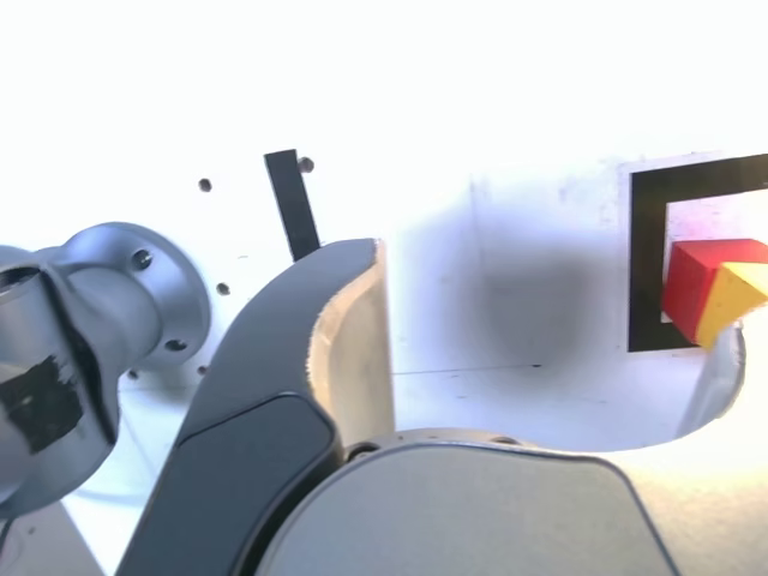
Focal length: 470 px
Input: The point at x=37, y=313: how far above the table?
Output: about 9.5 centimeters
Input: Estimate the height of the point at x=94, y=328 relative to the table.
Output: about 7.1 centimeters
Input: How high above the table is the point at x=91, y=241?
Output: about 1.6 centimeters
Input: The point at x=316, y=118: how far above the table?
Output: about 0.0 centimeters
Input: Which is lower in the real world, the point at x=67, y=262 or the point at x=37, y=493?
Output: the point at x=67, y=262
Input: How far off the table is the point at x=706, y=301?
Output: about 4.3 centimeters
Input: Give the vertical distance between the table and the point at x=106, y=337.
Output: about 6.7 centimeters
